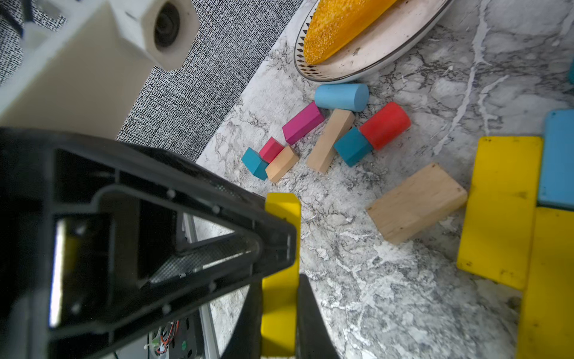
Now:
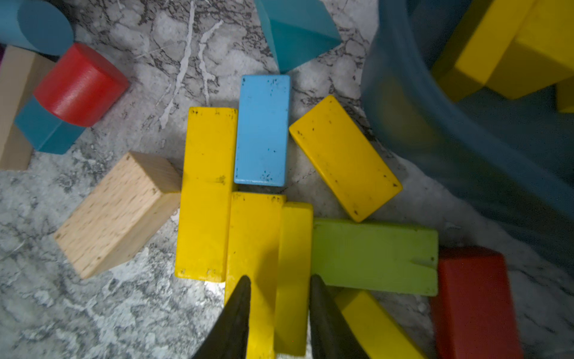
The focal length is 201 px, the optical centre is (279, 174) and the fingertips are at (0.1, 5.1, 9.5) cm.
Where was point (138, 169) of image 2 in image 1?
[443, 173]
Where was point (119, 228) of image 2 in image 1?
[422, 211]
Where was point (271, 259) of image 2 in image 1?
out of view
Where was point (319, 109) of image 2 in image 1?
out of view
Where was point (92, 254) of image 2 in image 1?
[396, 224]
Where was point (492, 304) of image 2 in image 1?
out of view
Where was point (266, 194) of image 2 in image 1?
out of view
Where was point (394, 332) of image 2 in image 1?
out of view
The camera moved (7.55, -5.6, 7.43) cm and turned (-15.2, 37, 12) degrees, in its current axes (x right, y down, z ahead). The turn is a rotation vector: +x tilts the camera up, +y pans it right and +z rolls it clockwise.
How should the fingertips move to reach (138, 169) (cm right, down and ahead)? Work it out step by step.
In image 1: (443, 173)
Lens distortion: small
Without the rotation = (443, 173) rotated by (15.2, -37, -12) degrees = (282, 107)
Shift in x = 282 − 138 = 144 px
Pixels from centre = 282 − 279 = 3 px
Depth = (focal length × move right − pixels from centre × move ahead) / shift = (201 × 7.55 − 3 × 7.43) / 144 = (1517.55 − 22.29) / 144 = 1495.26 / 144 = 10.4 cm
Right of the camera = (x − centre x) × depth / focal length = (138 − 279) × 10.4 / 201 = -7.3 cm
Down from the camera = (y − centre y) × depth / focal length = (169 − 174) × 10.4 / 201 = -0.3 cm
Offset = (right, down, depth) − fingertips = (-7.3, -0.3, 10.4) − (0.1, 5.1, 9.5) = (-7.4, -5.4, 0.9) cm
If I closed now, would that point be between the fingertips? no
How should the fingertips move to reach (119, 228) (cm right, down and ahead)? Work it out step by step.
In image 1: (422, 211)
Lens distortion: small
Without the rotation = (422, 211) rotated by (15.2, -37, -12) degrees = (272, 141)
Shift in x = 272 − 119 = 153 px
Pixels from centre = 272 − 279 = -7 px
Depth = (focal length × move right − pixels from centre × move ahead) / shift = (201 × 7.55 − (-7) × 7.43) / 153 = (1517.55 − (-52.01)) / 153 = 1569.56 / 153 = 10.3 cm
Right of the camera ≈ -8.2 cm
Down from the camera ≈ 2.6 cm
Offset = (right, down, depth) − fingertips = (-8.2, 2.6, 10.3) − (0.1, 5.1, 9.5) = (-8.3, -2.5, 0.8) cm
If I closed now, would that point be between the fingertips? no
